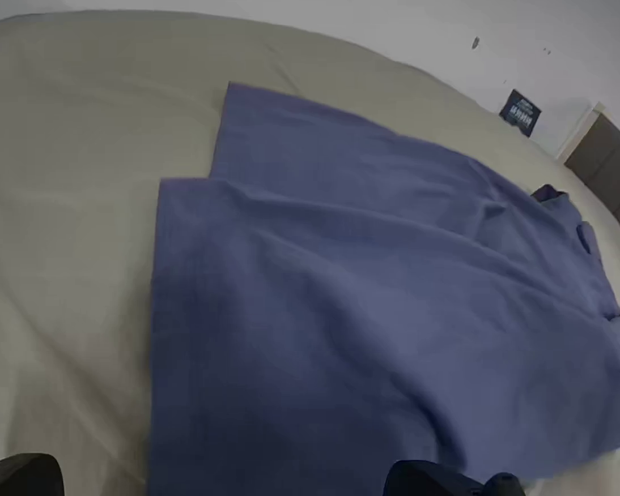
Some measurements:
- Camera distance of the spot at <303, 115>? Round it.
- Approximately 12 in.
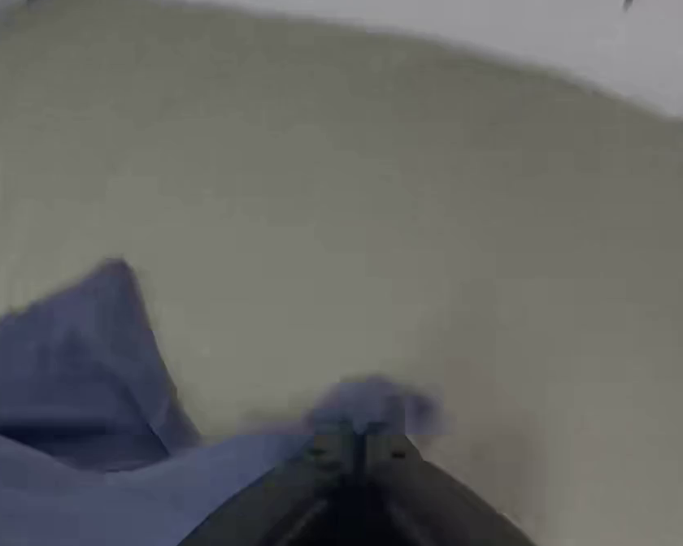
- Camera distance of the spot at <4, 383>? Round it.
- Approximately 12 in.
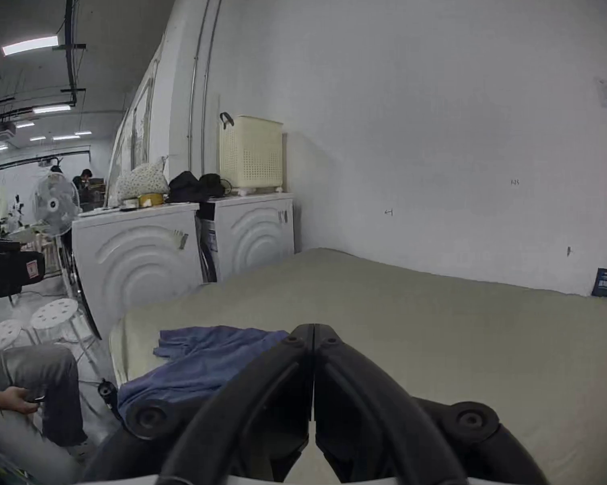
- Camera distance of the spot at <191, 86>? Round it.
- Approximately 59 in.
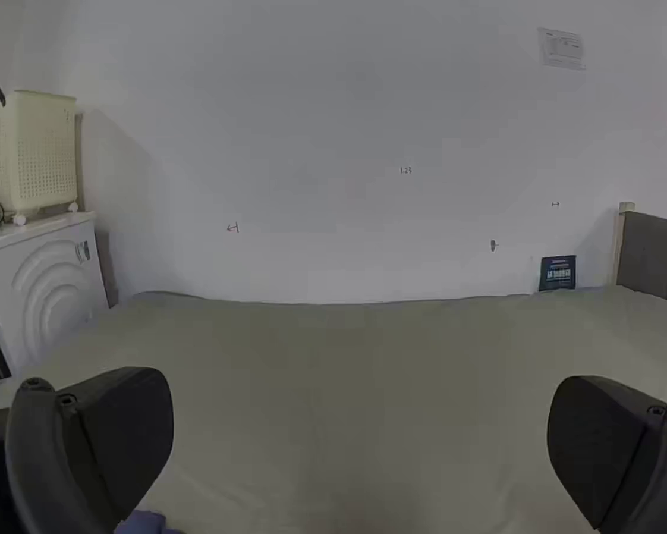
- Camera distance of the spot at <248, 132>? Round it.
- Approximately 44 in.
